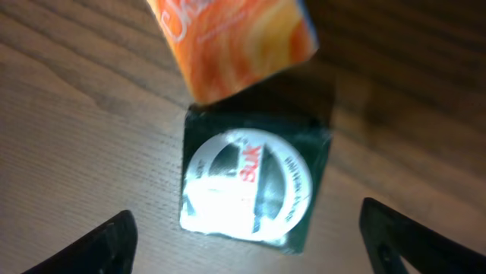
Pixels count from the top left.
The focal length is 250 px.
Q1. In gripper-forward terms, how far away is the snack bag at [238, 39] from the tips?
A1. roughly 2 centimeters

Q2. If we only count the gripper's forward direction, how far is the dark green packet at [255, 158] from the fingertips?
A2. roughly 2 centimeters

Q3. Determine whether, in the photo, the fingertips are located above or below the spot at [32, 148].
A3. below

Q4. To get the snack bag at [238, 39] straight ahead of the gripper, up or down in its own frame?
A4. up

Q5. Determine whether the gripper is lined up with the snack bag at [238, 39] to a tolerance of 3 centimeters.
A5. no

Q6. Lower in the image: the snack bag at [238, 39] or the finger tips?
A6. the finger tips

